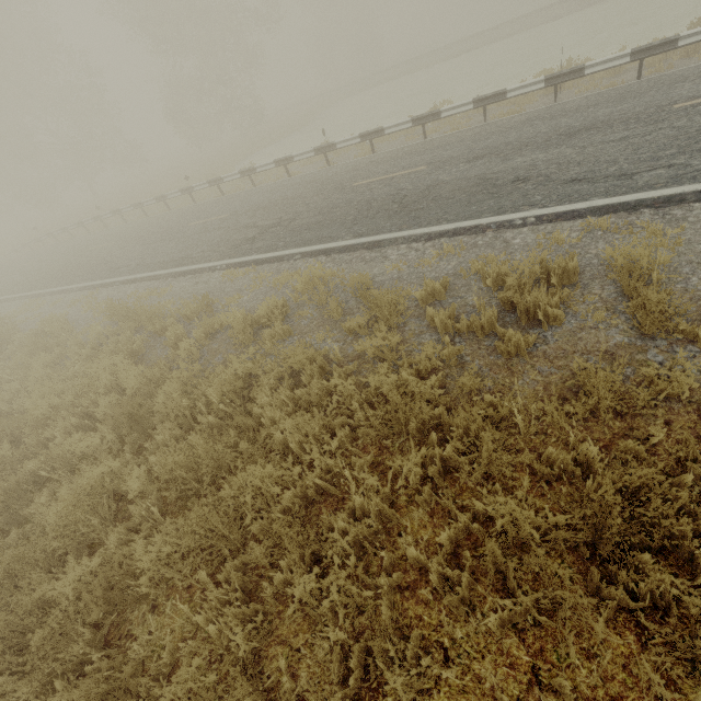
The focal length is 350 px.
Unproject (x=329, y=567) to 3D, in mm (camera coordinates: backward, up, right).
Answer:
(-3258, -2021, -199)

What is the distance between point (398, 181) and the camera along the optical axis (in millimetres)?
9484

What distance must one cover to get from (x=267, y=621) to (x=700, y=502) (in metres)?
3.61

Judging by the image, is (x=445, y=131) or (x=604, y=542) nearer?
(x=604, y=542)

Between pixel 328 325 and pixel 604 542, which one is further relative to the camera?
pixel 328 325

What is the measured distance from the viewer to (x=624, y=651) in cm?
229

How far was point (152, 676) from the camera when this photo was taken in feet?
9.52

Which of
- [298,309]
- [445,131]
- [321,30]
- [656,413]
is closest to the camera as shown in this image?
[656,413]

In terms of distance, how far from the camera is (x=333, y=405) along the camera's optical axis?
430 cm

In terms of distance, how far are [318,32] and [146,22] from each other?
93.1 feet

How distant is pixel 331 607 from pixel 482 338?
3.36 meters

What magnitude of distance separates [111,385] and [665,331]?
8.26 meters

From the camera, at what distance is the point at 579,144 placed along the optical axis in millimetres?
7402

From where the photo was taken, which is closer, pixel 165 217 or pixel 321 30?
pixel 165 217

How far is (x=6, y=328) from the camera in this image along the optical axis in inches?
411

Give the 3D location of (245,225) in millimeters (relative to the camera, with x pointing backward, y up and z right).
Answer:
(-11242, 4023, -3355)

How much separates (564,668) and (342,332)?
4.38m

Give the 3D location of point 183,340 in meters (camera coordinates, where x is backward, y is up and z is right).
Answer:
(-6.41, 0.19, -3.05)

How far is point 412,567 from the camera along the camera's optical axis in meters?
3.04

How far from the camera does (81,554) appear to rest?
167 inches

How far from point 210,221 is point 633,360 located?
1344 cm

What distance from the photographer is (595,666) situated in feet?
6.77

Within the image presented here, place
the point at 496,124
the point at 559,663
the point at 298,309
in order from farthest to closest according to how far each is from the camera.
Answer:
1. the point at 496,124
2. the point at 298,309
3. the point at 559,663
